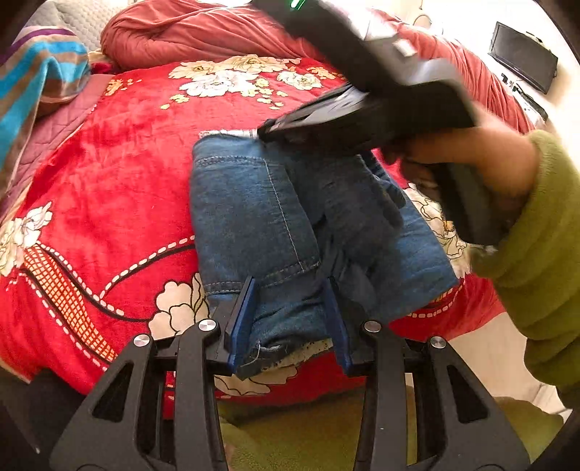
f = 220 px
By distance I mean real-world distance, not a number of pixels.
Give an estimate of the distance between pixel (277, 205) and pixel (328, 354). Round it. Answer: In the real scene, pixel (277, 205) and pixel (328, 354) are separated by 4 inches, point to point.
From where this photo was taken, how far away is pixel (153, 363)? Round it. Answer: Pixel (153, 363) lies at roughly 2 inches from the camera.
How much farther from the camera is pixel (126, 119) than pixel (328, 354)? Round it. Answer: Relative to pixel (328, 354), pixel (126, 119) is further back by 5 inches.
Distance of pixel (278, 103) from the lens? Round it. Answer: The camera depth at pixel (278, 103) is 12 inches.
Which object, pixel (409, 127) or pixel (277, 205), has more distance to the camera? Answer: Given pixel (409, 127) and pixel (277, 205), the farther one from the lens is pixel (277, 205).
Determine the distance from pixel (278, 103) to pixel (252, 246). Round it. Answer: From pixel (278, 103) to pixel (252, 246) it is 11 inches.
